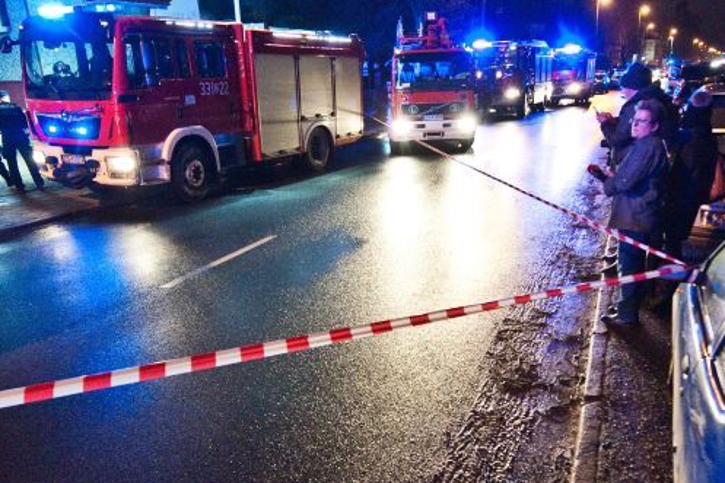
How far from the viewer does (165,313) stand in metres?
6.12

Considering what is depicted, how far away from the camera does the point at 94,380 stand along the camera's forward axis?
331cm

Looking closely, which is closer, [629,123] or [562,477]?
[562,477]

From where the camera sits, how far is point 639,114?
16.2ft

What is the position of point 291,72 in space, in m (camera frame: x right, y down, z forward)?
(-1.43, -3.40, 13.85)

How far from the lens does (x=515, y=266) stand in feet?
24.1

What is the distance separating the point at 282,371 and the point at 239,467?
4.06ft

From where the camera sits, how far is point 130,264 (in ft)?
25.9

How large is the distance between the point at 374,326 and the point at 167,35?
8608mm

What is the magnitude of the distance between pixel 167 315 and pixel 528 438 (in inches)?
144

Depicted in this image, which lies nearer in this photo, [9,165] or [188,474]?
[188,474]

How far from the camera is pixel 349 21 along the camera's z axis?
39.0 m

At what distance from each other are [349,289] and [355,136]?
10.5 meters

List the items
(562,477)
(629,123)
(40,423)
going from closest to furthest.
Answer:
(562,477)
(40,423)
(629,123)

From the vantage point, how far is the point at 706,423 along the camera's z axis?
2.00m

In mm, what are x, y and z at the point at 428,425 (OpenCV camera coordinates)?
(427, 1188, 3987)

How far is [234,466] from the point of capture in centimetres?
365

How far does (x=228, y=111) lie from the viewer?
1240cm

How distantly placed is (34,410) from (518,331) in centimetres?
378

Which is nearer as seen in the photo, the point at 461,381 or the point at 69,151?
the point at 461,381

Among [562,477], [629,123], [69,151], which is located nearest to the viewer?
[562,477]

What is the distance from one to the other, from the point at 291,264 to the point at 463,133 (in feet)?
33.5

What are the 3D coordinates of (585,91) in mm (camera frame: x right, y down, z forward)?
(11951, -7827, 34833)
